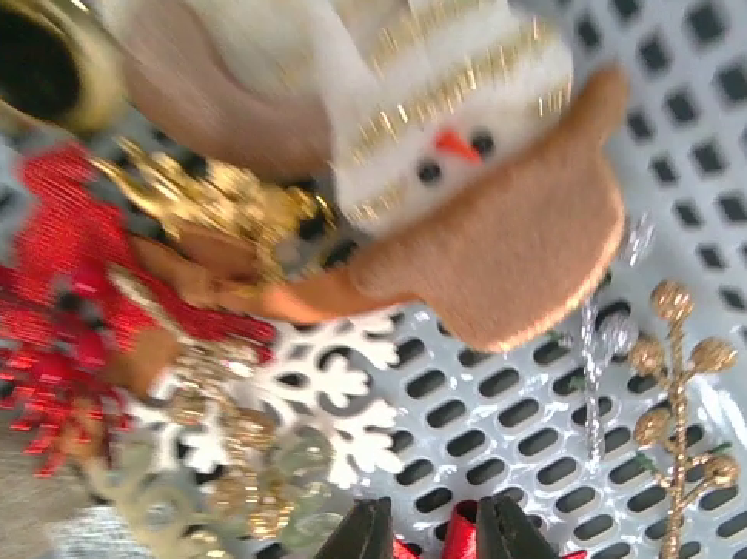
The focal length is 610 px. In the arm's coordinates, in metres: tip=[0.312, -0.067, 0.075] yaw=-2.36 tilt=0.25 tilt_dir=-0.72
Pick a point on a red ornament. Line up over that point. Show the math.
Red ornament: pixel (459, 548)
Going straight down, the gripper lands at: (437, 403)
Offset right in the picture ≈ 0.005 m
Offset up in the picture ≈ -0.035 m
Picture right, in the arm's axes = (cos(yaw), sin(yaw)) = (cos(-2.36), sin(-2.36)) = (-0.710, -0.704)
Picture up, in the arm's axes = (-sin(yaw), cos(yaw)) = (0.704, -0.710)
Move = offset right × picture right + offset up × picture up = 0.005 × (-0.710, -0.704) + (-0.035) × (0.704, -0.710) = (-0.028, 0.021) m
New position = tip + move = (0.312, -0.067) + (-0.028, 0.021) = (0.284, -0.046) m
Length of the move = √((-0.028)² + 0.021²) = 0.035 m
Lined up already (within 0.02 m)? 0.035 ≥ 0.02, so no
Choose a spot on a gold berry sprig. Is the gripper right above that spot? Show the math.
Gold berry sprig: pixel (678, 410)
Going straight down, the gripper lands at: (437, 403)
Offset right in the picture ≈ 0.056 m
Offset up in the picture ≈ 0.002 m
Picture right, in the arm's axes = (cos(yaw), sin(yaw)) = (cos(-2.36), sin(-2.36)) = (-0.710, -0.704)
Picture up, in the arm's axes = (-sin(yaw), cos(yaw)) = (0.704, -0.710)
Move = offset right × picture right + offset up × picture up = 0.056 × (-0.710, -0.704) + 0.002 × (0.704, -0.710) = (-0.038, -0.041) m
New position = tip + move = (0.312, -0.067) + (-0.038, -0.041) = (0.274, -0.108) m
Length of the move = √((-0.038)² + (-0.041)²) = 0.056 m
Lined up (within 0.02 m)? 0.056 ≥ 0.02, so no
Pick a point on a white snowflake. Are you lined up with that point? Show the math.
White snowflake: pixel (334, 394)
Going straight down, the gripper lands at: (437, 403)
Offset right in the picture ≈ -0.026 m
Offset up in the picture ≈ 0.003 m
Picture right, in the arm's axes = (cos(yaw), sin(yaw)) = (cos(-2.36), sin(-2.36)) = (-0.710, -0.704)
Picture up, in the arm's axes = (-sin(yaw), cos(yaw)) = (0.704, -0.710)
Move = offset right × picture right + offset up × picture up = -0.026 × (-0.710, -0.704) + 0.003 × (0.704, -0.710) = (0.021, 0.016) m
New position = tip + move = (0.312, -0.067) + (0.021, 0.016) = (0.333, -0.051) m
Length of the move = √(0.021² + 0.016²) = 0.026 m
Lined up (within 0.02 m)? 0.026 ≥ 0.02, so no
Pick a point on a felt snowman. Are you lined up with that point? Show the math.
Felt snowman: pixel (455, 148)
Going straight down, the gripper lands at: (437, 403)
Offset right in the picture ≈ 0.004 m
Offset up in the picture ≈ 0.061 m
Picture right, in the arm's axes = (cos(yaw), sin(yaw)) = (cos(-2.36), sin(-2.36)) = (-0.710, -0.704)
Picture up, in the arm's axes = (-sin(yaw), cos(yaw)) = (0.704, -0.710)
Move = offset right × picture right + offset up × picture up = 0.004 × (-0.710, -0.704) + 0.061 × (0.704, -0.710) = (0.040, -0.046) m
New position = tip + move = (0.312, -0.067) + (0.040, -0.046) = (0.352, -0.113) m
Length of the move = √(0.040² + (-0.046)²) = 0.061 m
Lined up (within 0.02 m)? 0.061 ≥ 0.02, so no
